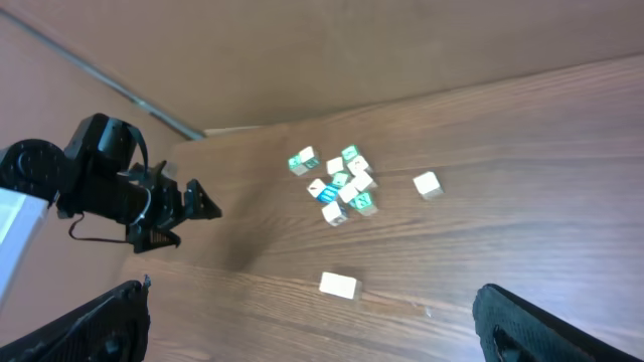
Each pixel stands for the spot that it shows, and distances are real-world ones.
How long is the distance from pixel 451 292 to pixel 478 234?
0.092m

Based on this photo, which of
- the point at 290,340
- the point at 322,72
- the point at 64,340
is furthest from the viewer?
the point at 322,72

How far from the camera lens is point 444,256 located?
48.5cm

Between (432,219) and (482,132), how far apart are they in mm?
170

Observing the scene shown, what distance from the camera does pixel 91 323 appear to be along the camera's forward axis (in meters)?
0.071

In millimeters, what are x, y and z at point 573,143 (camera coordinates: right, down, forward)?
(361, -52, 459)

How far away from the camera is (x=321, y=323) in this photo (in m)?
0.540

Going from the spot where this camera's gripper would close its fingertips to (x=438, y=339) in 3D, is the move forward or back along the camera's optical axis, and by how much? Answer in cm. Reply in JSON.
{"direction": "forward", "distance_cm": 34.8}

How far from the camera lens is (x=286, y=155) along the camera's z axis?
0.768 metres

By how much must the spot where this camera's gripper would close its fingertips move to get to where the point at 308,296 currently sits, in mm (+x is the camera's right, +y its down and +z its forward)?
(-18, 171, 482)

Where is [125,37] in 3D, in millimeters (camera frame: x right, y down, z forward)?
(-429, -314, 716)

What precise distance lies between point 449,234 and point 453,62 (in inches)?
11.37

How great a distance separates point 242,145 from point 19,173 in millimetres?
555

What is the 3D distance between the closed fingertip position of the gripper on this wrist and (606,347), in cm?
6.4

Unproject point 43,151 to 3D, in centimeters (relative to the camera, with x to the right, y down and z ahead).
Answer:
(-31.3, -3.2, 36.7)

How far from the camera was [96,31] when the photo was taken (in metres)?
0.719

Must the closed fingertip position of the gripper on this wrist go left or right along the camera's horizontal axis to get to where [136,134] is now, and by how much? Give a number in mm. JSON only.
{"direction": "left", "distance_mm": 257}

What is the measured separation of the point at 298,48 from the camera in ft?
1.980

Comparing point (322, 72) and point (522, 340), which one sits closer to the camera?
point (522, 340)

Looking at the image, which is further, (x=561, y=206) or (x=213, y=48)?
(x=213, y=48)

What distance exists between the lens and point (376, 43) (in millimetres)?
550

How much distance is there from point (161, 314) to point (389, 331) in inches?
21.83

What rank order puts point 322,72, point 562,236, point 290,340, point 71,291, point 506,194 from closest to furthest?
1. point 562,236
2. point 506,194
3. point 290,340
4. point 322,72
5. point 71,291

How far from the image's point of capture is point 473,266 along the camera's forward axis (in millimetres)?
458

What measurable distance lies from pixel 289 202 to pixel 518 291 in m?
0.437

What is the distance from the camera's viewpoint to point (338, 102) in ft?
2.375

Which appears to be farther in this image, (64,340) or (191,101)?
(191,101)
